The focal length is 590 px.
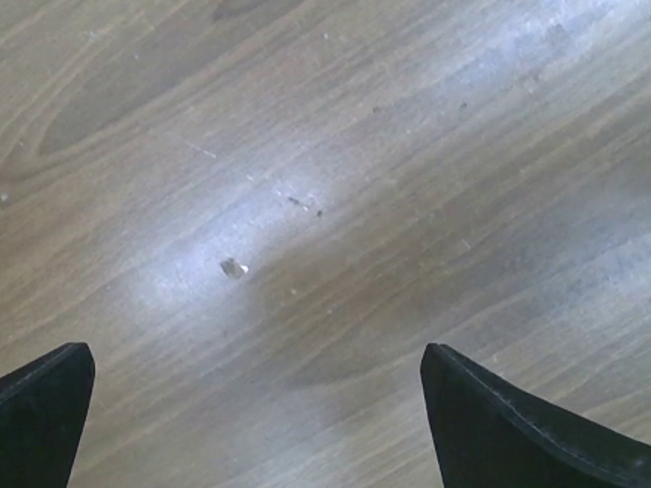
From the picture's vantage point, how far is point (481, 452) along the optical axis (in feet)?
0.354

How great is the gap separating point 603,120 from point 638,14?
0.040 metres

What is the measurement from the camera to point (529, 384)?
24.9 centimetres

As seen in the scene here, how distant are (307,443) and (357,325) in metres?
0.057

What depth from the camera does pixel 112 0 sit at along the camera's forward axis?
9.75 inches

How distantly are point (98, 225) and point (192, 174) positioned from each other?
0.158 ft

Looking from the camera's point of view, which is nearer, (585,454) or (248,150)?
(585,454)

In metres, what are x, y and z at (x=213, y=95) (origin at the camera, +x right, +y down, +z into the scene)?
(-0.047, -0.061, 0.248)

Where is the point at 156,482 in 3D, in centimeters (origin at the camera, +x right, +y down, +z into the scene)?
(-7.8, 11.0, 26.1)

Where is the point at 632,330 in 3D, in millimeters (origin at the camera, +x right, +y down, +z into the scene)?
(123, 35, 246)

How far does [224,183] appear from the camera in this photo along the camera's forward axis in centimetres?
25.0

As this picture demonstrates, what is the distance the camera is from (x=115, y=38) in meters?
0.249

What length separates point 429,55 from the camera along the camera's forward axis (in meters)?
0.243

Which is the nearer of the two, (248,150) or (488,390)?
(488,390)

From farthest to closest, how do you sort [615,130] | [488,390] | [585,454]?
[615,130], [488,390], [585,454]

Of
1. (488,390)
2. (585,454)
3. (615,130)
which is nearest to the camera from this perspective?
(585,454)

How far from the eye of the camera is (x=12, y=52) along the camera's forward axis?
25.1cm

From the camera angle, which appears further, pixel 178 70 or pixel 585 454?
pixel 178 70

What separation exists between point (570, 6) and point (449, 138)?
6.6 cm

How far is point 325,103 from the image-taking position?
246 millimetres

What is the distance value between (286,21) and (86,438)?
0.669 ft

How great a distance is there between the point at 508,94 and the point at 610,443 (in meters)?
0.182

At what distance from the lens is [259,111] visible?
247 mm
